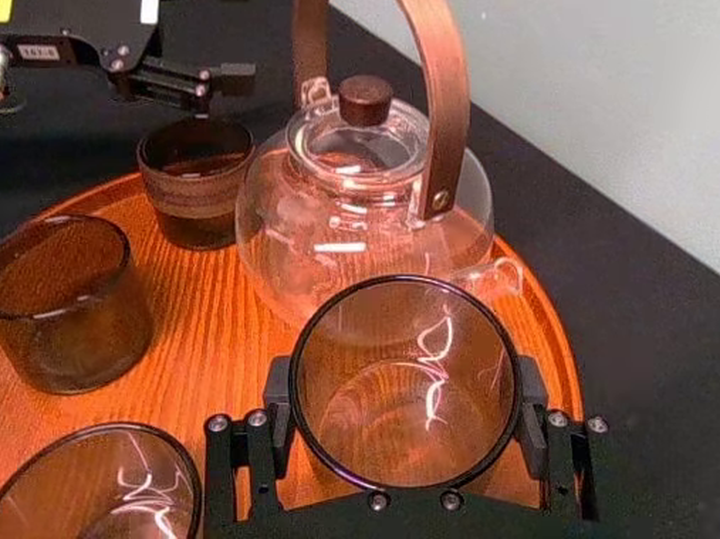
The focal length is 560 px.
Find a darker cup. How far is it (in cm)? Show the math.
Pixel: (57, 291)
Edges: (24, 227), (116, 377)
Size in pixels = sqrt((116 - 24)**2 + (377 - 227)**2) = 176 px
Real size ~ 8.7 cm
Distance = focal length * real size / size in pixels = 560 * 8.7 / 176 = 27.7 cm
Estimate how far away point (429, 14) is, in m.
0.212
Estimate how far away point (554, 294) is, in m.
0.338
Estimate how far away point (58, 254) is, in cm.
28.8
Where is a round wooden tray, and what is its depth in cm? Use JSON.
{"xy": [217, 339], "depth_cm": 29.9}
